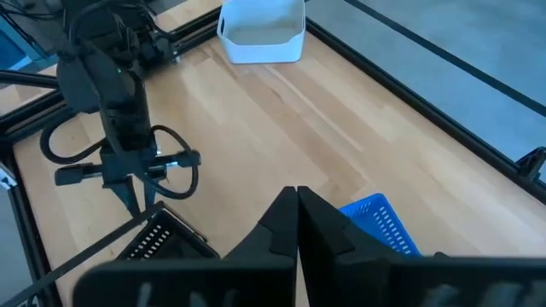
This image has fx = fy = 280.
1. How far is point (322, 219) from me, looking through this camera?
In camera coordinates, point (322, 219) has a depth of 0.076 meters.
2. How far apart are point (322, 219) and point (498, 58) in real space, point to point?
The vector from point (322, 219) to point (498, 58) has a length of 2.583 meters.
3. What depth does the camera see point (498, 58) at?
From the viewpoint of this photo, point (498, 58) is 1.964 meters away.
